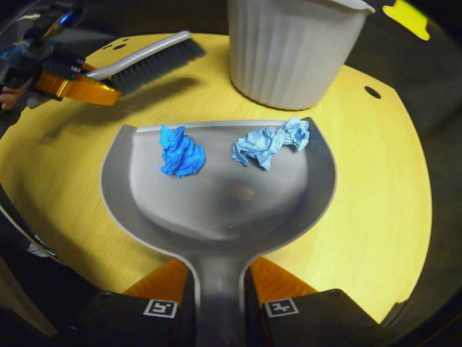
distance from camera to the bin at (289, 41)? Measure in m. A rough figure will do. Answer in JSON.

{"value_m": 0.14}

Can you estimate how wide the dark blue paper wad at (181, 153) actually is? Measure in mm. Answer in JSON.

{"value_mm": 44}

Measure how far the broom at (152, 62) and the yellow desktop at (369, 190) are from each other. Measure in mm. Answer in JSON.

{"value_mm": 331}

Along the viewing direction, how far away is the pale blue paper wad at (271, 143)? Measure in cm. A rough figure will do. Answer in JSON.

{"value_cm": 18}

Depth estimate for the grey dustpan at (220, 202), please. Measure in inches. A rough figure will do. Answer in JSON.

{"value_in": 7}

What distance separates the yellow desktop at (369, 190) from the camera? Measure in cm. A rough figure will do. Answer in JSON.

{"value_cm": 19}

